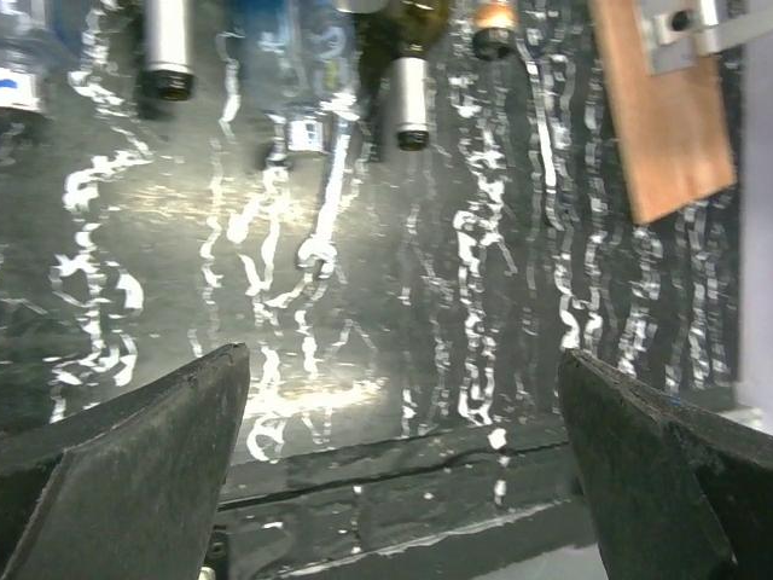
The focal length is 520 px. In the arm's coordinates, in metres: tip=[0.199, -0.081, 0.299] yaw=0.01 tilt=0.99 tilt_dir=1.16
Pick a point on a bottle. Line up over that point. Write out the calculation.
Bottle: pixel (18, 35)
Where the gripper would land: (203, 314)
Error right in the picture: about -0.107 m
Error up in the picture: about 0.152 m
Picture right, in the arm's axes = (cos(yaw), sin(yaw)) = (cos(0.01), sin(0.01)) = (1.000, 0.010)
Picture up, in the arm's axes = (-sin(yaw), cos(yaw)) = (-0.010, 1.000)
Move = error right * picture right + error up * picture up = -0.107 * (1.000, 0.010) + 0.152 * (-0.010, 1.000) = (-0.109, 0.151) m
Goal = tip + move = (0.199, -0.081) + (-0.109, 0.151) = (0.090, 0.070) m
Distance to move = sqrt((-0.109)^2 + 0.151^2) = 0.186 m
Lined up already (within 0.02 m)? 0.186 >= 0.02, so no
